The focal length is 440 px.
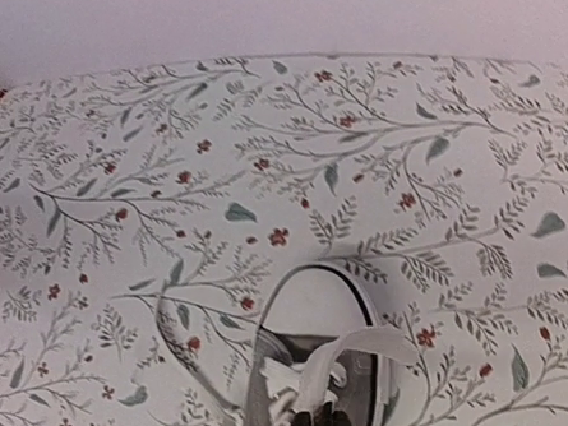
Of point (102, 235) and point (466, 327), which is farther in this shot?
point (102, 235)

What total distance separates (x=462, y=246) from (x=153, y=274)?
0.26 meters

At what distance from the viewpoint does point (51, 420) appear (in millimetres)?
316

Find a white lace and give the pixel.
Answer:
[381,342]

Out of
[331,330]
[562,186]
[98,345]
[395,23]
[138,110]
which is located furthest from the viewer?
[138,110]

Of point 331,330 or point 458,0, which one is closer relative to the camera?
point 331,330

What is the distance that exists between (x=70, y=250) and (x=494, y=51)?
483 mm

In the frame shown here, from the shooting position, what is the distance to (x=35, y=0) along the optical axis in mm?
490

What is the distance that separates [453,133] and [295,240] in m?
0.17

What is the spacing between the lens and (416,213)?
0.33 metres

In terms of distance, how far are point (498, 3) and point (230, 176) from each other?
0.31 metres

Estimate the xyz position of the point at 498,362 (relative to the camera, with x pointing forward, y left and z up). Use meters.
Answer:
(0.255, -0.142, -0.102)

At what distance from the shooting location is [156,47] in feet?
1.72

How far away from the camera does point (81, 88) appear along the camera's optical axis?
57.9cm

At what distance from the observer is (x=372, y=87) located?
0.42 metres

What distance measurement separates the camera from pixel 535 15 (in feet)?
1.12

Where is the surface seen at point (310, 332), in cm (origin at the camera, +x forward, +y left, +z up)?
(26.0, -1.6, -7.3)

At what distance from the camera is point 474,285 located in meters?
0.29
